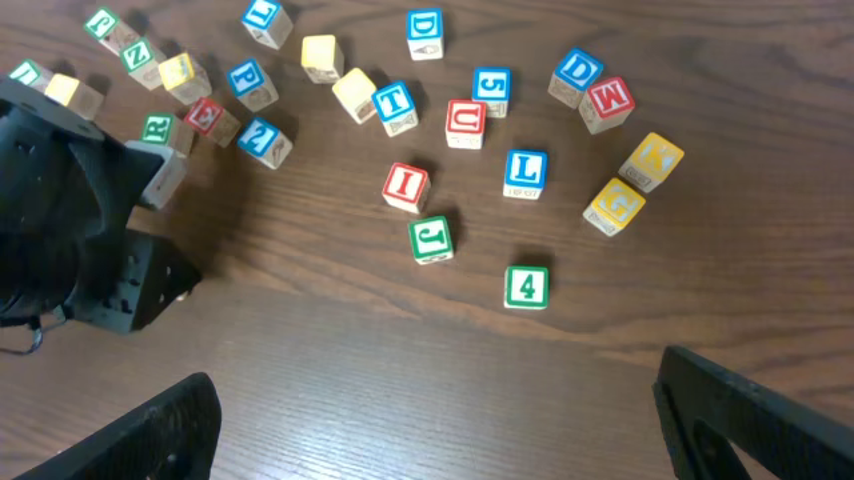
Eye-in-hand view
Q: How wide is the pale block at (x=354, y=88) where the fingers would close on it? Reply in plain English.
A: roughly 40 millimetres
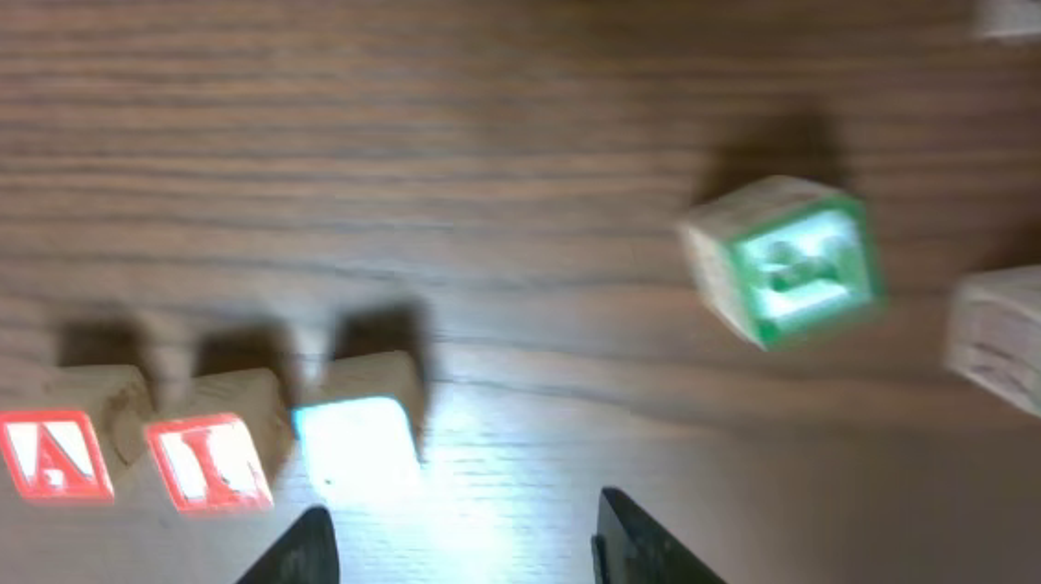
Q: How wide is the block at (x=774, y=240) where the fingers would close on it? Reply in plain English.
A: roughly 44 millimetres
